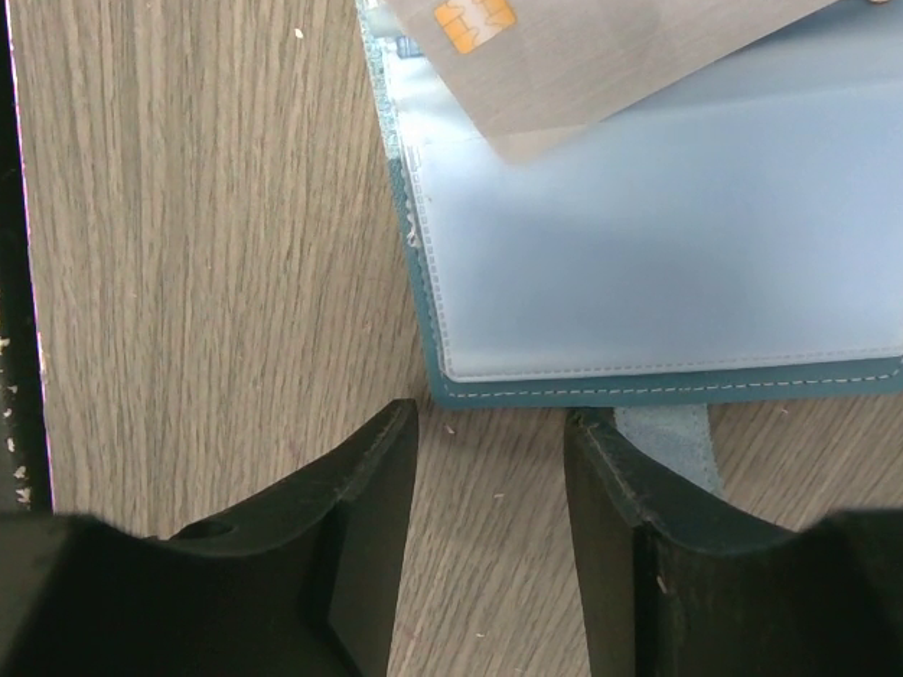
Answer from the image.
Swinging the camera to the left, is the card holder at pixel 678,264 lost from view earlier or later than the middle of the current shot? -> earlier
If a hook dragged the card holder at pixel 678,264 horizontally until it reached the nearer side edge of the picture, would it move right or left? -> right
